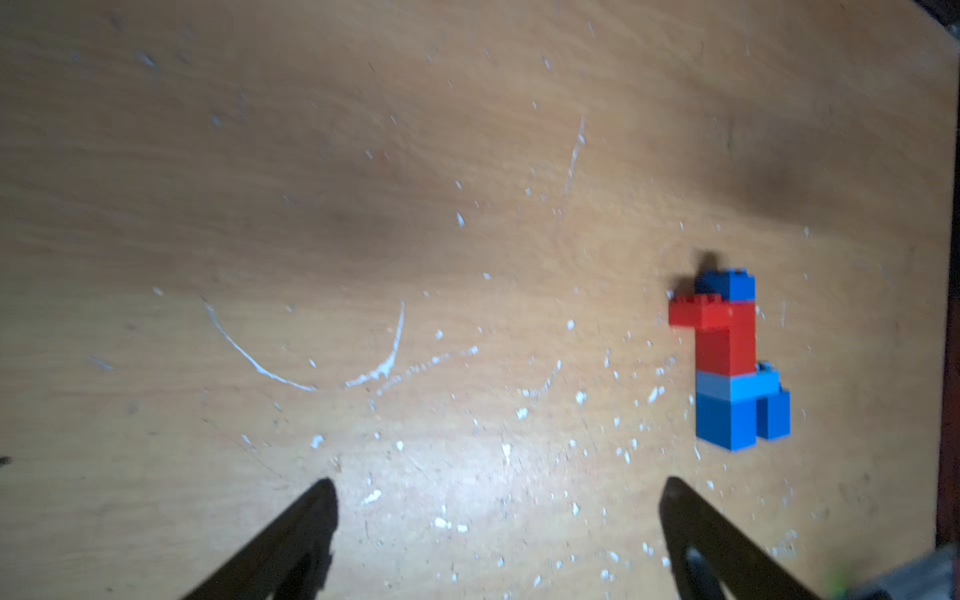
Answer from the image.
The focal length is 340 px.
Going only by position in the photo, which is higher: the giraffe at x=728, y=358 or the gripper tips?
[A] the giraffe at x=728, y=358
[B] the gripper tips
A
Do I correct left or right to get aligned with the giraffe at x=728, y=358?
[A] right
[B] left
A
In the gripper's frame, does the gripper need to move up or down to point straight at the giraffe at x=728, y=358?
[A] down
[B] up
A
